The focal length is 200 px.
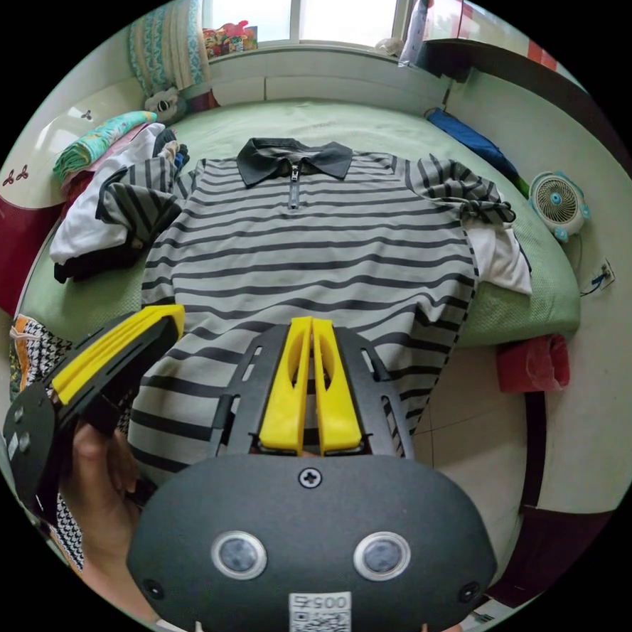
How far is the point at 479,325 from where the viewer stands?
26.7 cm

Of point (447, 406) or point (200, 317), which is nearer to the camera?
point (200, 317)

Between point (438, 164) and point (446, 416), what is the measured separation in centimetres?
79.4

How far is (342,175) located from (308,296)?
0.938 feet

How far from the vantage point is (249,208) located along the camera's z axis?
12.04 inches

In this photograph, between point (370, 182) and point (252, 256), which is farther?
point (370, 182)

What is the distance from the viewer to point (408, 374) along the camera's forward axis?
200 mm

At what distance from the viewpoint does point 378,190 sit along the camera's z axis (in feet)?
1.05

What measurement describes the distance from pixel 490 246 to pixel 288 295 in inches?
13.19

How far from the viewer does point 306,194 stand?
0.32 m

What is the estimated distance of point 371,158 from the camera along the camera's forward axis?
0.38 m

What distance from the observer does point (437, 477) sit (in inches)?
1.54

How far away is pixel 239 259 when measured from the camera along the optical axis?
0.26 metres

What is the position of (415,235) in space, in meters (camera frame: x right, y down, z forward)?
(0.150, -0.123, 0.268)

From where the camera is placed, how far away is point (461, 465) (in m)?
0.52

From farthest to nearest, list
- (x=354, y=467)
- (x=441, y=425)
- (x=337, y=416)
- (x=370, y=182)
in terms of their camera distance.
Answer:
(x=441, y=425)
(x=370, y=182)
(x=337, y=416)
(x=354, y=467)

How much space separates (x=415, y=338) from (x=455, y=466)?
772 millimetres

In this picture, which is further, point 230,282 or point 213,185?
point 213,185

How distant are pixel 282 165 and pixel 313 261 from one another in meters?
0.25

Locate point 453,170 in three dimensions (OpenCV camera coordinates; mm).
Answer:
(270, -294, 279)

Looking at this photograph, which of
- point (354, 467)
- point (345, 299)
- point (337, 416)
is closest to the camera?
point (354, 467)

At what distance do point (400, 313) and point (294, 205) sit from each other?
9.64 inches

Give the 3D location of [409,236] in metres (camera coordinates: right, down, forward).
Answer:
(0.140, -0.121, 0.268)
